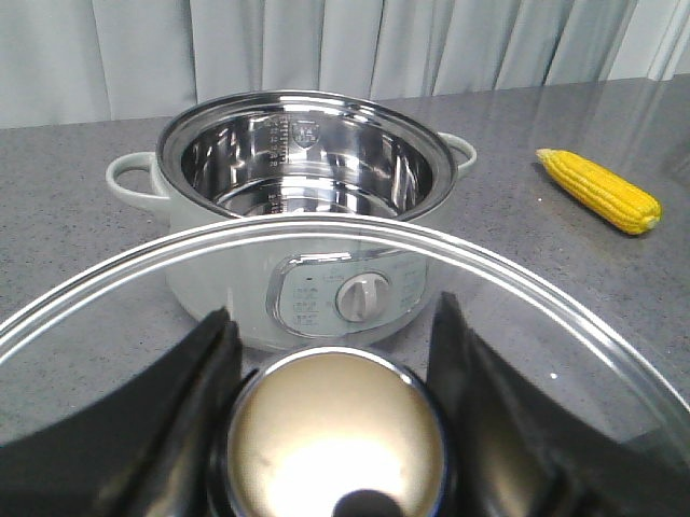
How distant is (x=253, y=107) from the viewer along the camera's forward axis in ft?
1.618

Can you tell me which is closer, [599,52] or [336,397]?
[336,397]

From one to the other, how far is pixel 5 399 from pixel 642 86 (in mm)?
1185

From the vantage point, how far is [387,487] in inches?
3.38

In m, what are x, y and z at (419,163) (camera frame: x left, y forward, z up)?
(-0.064, 0.454, 0.061)

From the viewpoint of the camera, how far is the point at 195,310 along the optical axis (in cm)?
40.5

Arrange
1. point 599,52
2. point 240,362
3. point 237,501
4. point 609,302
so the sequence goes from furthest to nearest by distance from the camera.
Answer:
point 599,52
point 609,302
point 240,362
point 237,501

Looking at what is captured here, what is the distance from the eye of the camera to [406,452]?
91mm

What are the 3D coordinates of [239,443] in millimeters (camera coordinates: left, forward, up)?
(18, 90, -35)

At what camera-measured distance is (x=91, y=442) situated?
6.9 centimetres

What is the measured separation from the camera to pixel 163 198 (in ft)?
1.208

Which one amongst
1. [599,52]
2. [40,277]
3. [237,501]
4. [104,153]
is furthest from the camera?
[599,52]

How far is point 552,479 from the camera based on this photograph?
68 millimetres

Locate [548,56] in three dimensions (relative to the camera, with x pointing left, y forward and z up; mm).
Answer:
(-380, 1000, 335)

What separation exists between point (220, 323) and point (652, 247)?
613 mm

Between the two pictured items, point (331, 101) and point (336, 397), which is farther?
point (331, 101)

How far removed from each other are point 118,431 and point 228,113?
1.414 feet

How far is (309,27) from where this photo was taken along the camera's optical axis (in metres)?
0.776

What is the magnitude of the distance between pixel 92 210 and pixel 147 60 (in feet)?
0.815

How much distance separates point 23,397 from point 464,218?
45.4 cm

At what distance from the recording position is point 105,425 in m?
0.072

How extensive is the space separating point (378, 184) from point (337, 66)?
15.05 inches

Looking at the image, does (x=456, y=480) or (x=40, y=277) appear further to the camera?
(x=40, y=277)
